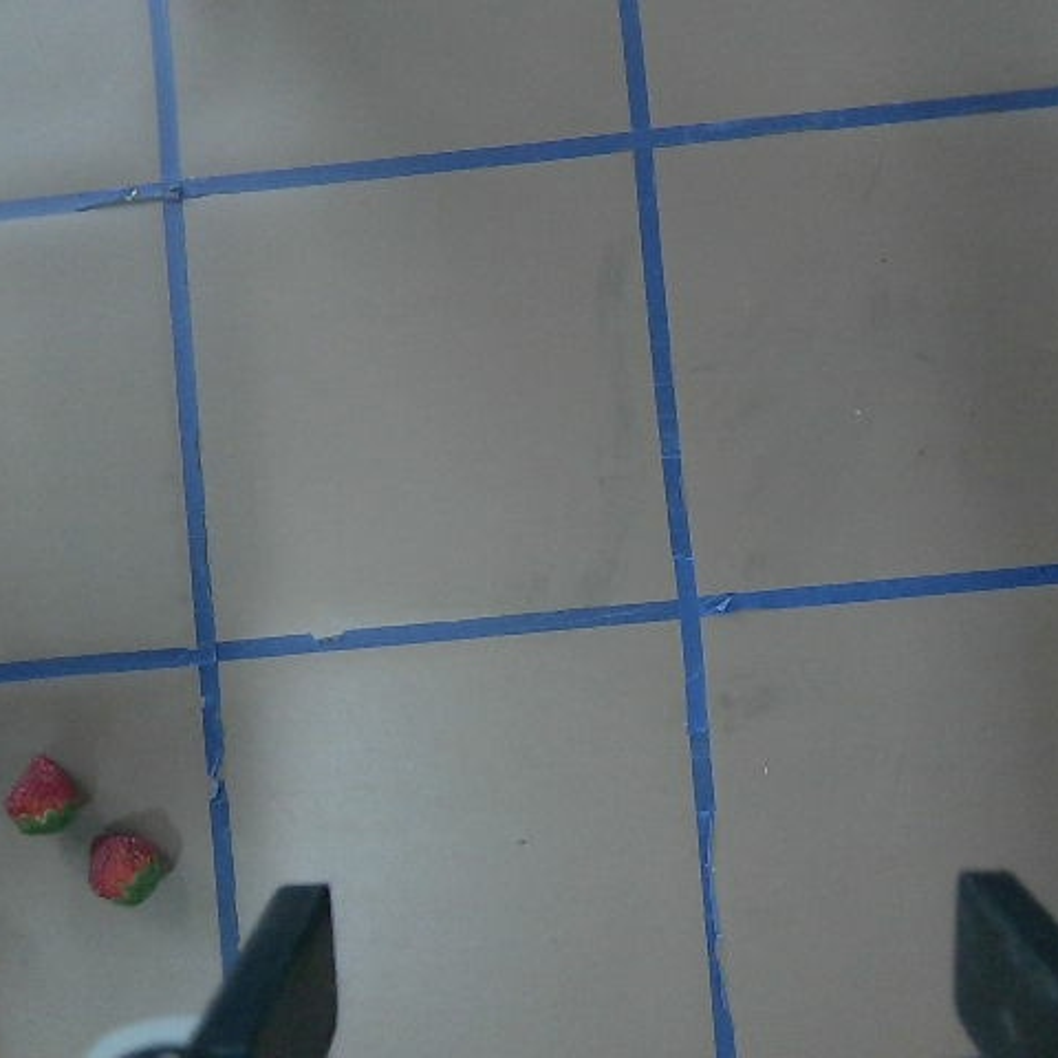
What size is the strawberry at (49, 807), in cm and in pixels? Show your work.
Actual span ~ 3.2 cm
Edge pixels: (20, 778), (67, 825)
Span in the image = sqrt((67 - 20)**2 + (825 - 778)**2) = 66 px
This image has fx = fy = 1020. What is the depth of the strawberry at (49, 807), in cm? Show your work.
Distance from the camera = focal length * actual span / span in the image = 1020 * 3.2 / 66 = 49.5 cm
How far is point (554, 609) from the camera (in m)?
0.511
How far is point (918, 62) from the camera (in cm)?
50.8
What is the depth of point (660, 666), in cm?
50.9
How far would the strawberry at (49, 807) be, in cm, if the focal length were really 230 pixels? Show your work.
Distance from the camera = focal length * actual span / span in the image = 230 * 3.2 / 66 = 11.2 cm
